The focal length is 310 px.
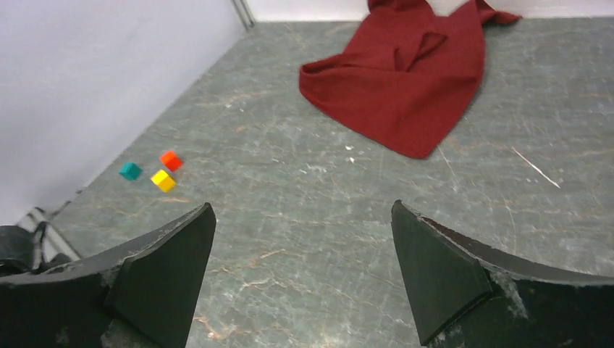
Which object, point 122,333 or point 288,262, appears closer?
point 122,333

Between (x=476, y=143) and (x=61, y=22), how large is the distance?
78.6cm

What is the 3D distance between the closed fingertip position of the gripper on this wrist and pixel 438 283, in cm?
7.0

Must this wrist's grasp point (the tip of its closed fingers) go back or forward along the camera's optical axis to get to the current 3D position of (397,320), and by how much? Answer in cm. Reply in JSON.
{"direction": "forward", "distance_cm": 15.8}

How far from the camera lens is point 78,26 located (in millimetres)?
642

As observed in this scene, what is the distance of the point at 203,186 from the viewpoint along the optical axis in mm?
527

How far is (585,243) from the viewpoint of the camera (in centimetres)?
29.5

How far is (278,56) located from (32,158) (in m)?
0.563

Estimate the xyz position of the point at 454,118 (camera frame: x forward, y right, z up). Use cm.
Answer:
(43.5, 20.8, 7.9)

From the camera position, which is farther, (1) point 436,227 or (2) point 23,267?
(2) point 23,267

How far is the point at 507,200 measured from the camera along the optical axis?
1.130 ft

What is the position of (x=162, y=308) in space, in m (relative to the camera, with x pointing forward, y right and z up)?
(0.096, -0.044, -0.041)

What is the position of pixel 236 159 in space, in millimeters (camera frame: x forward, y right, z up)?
(542, -119, 26)

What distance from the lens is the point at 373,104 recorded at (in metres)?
0.493

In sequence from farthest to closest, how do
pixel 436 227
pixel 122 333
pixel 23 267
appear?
pixel 23 267, pixel 436 227, pixel 122 333

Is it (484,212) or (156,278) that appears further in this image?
(484,212)

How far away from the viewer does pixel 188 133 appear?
648mm

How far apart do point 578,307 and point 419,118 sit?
0.430 metres

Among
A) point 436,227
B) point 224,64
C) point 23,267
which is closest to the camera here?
point 436,227

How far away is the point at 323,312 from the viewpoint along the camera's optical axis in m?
0.336

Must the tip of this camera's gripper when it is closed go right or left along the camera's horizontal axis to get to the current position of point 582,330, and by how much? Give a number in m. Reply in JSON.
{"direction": "right", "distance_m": 0.047}

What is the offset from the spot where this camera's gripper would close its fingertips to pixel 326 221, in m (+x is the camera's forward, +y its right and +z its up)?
(0.256, 0.028, -0.043)

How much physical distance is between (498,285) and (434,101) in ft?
1.410

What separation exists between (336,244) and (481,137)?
23.5 centimetres

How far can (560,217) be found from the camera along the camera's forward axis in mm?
316

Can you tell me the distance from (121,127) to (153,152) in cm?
18.5

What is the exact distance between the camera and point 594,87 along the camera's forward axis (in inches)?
15.60
